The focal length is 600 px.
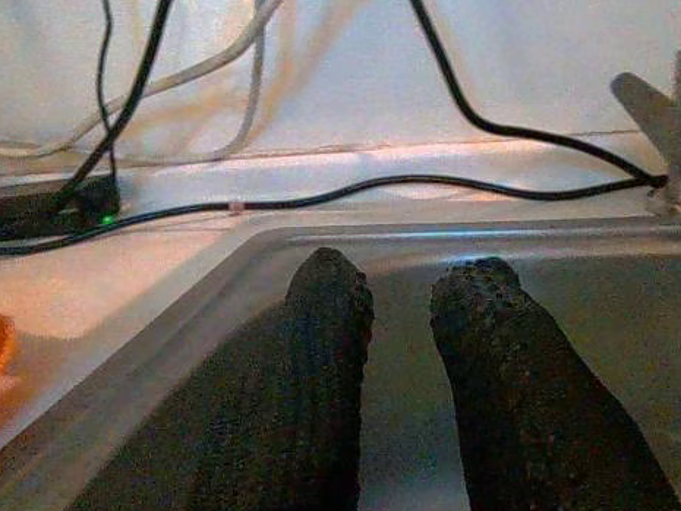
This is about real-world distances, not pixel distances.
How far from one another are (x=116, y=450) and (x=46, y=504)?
0.100 feet

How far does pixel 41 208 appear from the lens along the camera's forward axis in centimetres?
43.7

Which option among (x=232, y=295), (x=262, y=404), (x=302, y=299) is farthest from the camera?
(x=232, y=295)

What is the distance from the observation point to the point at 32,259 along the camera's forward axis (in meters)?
0.404

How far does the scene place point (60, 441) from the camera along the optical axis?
204 millimetres

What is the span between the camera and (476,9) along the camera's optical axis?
1.162 ft

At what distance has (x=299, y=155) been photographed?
429 millimetres

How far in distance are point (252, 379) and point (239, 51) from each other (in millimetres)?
305

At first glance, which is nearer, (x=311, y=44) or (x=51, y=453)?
(x=51, y=453)

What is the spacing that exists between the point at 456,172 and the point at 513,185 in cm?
3.9

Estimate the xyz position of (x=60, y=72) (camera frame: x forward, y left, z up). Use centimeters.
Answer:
(44.8, 21.2, 13.9)

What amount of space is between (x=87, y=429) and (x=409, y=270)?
6.91 inches

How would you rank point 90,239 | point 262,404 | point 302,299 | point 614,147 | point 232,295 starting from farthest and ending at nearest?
point 90,239, point 614,147, point 232,295, point 302,299, point 262,404

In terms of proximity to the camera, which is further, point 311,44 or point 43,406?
point 311,44

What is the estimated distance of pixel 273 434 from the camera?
6.3cm

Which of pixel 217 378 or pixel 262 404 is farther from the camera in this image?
pixel 217 378

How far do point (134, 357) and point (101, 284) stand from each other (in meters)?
0.108

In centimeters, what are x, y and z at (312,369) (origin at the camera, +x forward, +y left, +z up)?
(7.2, 0.3, -1.4)

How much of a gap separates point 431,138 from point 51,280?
0.848 feet

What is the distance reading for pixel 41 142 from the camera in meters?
0.479

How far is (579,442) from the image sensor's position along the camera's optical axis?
6.0 cm

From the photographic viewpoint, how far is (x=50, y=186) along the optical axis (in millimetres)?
455

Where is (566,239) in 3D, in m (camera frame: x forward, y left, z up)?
(0.318, -0.124, 0.009)
